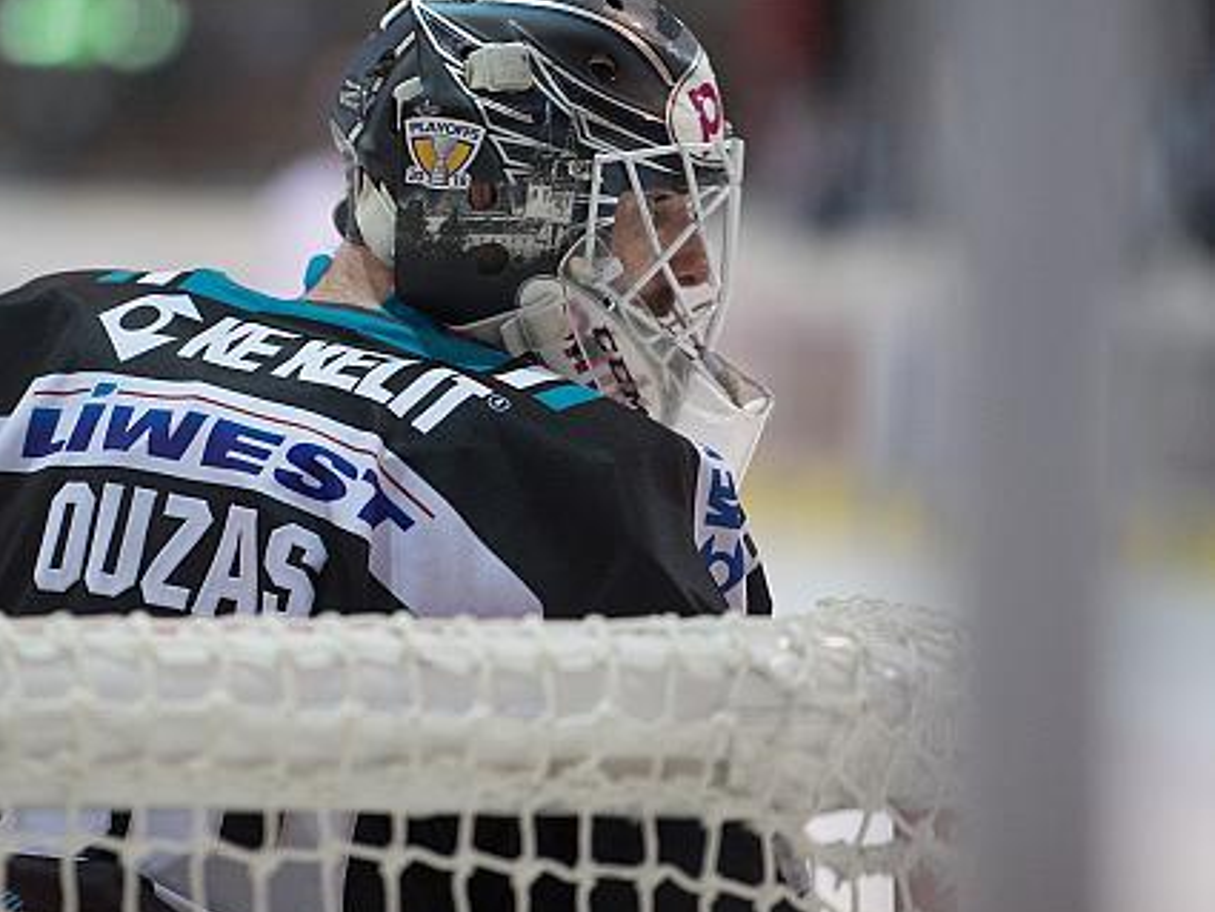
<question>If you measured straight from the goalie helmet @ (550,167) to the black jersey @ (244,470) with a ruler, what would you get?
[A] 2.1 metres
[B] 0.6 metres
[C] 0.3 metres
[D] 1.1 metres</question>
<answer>C</answer>
